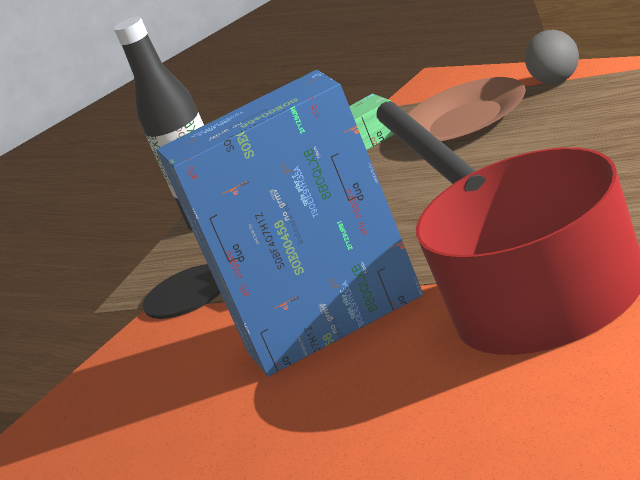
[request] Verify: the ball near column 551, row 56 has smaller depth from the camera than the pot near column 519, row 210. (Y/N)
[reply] N
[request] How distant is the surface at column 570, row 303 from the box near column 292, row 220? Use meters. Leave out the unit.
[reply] 0.25
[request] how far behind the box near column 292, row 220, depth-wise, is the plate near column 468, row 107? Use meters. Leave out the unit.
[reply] 0.39
